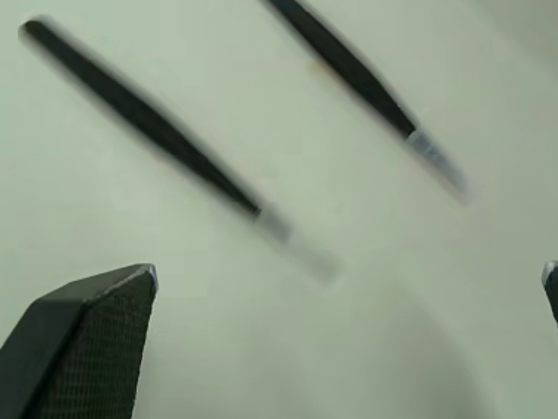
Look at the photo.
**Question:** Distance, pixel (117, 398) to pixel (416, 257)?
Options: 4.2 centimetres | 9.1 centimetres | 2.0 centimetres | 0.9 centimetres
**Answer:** 9.1 centimetres

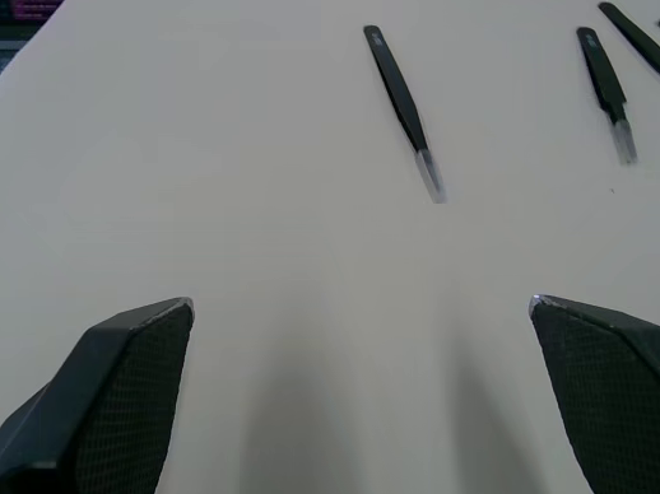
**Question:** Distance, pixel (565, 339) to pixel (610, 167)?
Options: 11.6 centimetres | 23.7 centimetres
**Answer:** 11.6 centimetres

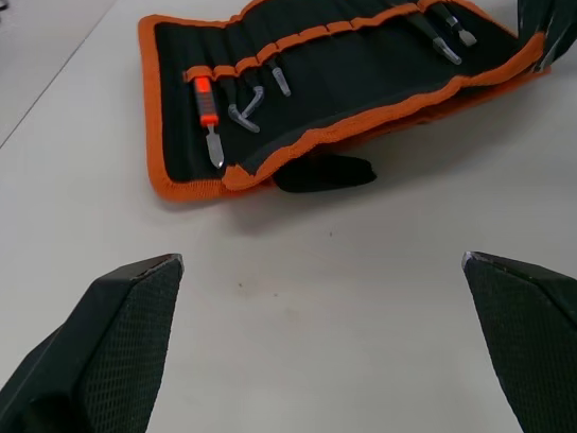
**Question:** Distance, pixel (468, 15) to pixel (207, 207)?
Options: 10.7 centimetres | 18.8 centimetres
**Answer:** 18.8 centimetres

